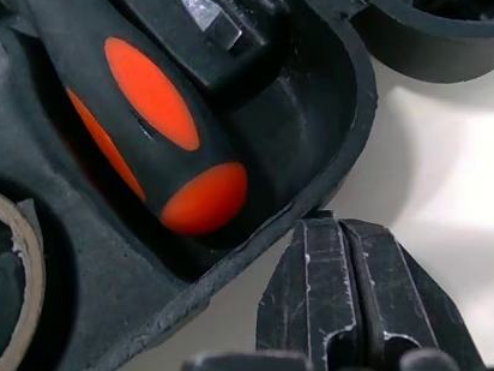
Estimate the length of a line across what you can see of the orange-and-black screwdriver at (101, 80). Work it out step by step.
Real size ≈ 2.4 cm
Endpoints: (73, 102), (152, 44)
Size in pixels = √((152 - 73)² + (102 - 44)²) = 98 px
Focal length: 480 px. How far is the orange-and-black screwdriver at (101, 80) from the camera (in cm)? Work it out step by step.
Depth = focal length × real size / size in pixels = 480 × 2.4 / 98 = 11.8 cm
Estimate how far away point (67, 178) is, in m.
0.12
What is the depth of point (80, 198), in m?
0.12
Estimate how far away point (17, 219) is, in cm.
11.9
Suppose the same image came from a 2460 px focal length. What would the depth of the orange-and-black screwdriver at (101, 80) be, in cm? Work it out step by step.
Depth = focal length × real size / size in pixels = 2460 × 2.4 / 98 = 60.2 cm
